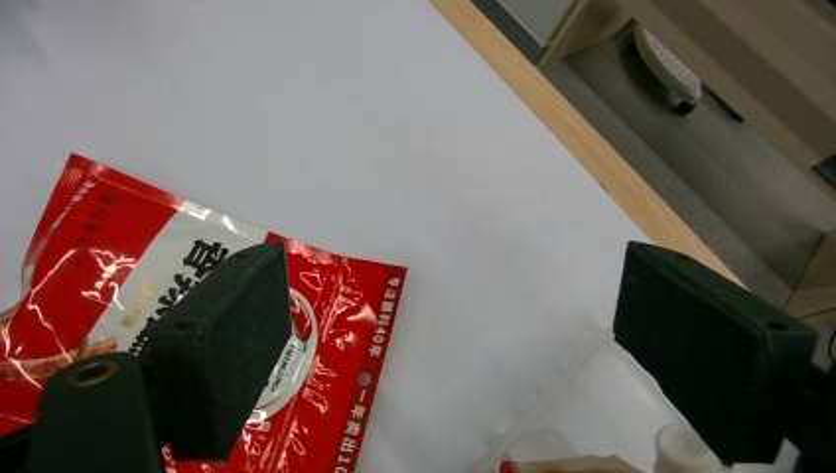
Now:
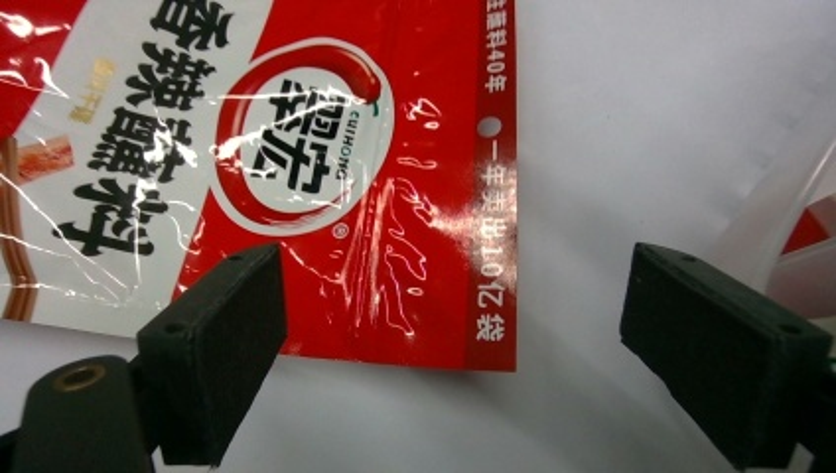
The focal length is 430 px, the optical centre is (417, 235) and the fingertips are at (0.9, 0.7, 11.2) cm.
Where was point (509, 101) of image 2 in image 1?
[378, 366]
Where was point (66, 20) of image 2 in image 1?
[134, 258]
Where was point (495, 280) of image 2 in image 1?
out of view
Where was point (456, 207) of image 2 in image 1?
[333, 425]
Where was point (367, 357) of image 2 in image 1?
out of view
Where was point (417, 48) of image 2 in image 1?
[338, 309]
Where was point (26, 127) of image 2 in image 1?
[95, 330]
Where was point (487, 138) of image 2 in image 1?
[360, 387]
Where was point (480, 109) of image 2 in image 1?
[361, 366]
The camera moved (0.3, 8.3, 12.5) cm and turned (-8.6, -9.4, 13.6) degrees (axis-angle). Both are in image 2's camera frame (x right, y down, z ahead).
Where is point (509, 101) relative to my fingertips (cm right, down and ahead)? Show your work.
Match in image 1: (378, 366)
Lens distortion: small
Corrected for the turn = (378, 366) rotated by (8.6, 9.4, -13.6) degrees = (472, 296)
Disparity in y = 296 − 101 = 195 px
Pixels from centre = 296 − 235 = 61 px
Depth = (focal length × move down − pixels from centre × move ahead) / disparity = (430 × 8.3 − 61 × 12.5) / 195 = (3569 − 762.5) / 195 = 2806.5 / 195 = 14.4 cm
Right of the camera = (x − centre x) × depth / focal length = (509 − 417) × 14.4 / 430 = 3.1 cm
Down from the camera = (y − centre y) × depth / focal length = (101 − 235) × 14.4 / 430 = -4.5 cm
Offset = (right, down, depth) − fingertips = (3.1, -4.5, 14.4) − (0.9, 0.7, 11.2) = (2.2, -5.2, 3.2) cm
Between the fingers? no
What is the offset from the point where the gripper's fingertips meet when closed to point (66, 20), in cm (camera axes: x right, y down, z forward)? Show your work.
Match in image 1: (134, 258)
Lens distortion: small
Corrected for the turn = (134, 258) rotated by (8.6, 9.4, -13.6) degrees = (232, 247)
Disparity in y = 247 − 20 = 227 px
Pixels from centre = 247 − 235 = 12 px
Depth = (focal length × move down − pixels from centre × move ahead) / disparity = (430 × 8.3 − 12 × 12.5) / 227 = (3569 − 150) / 227 = 3419 / 227 = 15.1 cm
Right of the camera = (x − centre x) × depth / focal length = (66 − 417) × 15.1 / 430 = -12.3 cm
Down from the camera = (y − centre y) × depth / focal length = (20 − 235) × 15.1 / 430 = -7.5 cm
Offset = (right, down, depth) − fingertips = (-12.3, -7.5, 15.1) − (0.9, 0.7, 11.2) = (-13.2, -8.2, 3.9) cm
Between the fingers? no
